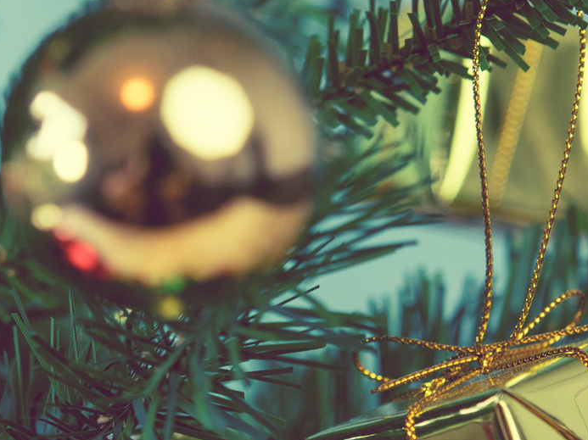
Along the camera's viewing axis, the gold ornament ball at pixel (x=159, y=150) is 14.4 centimeters out.
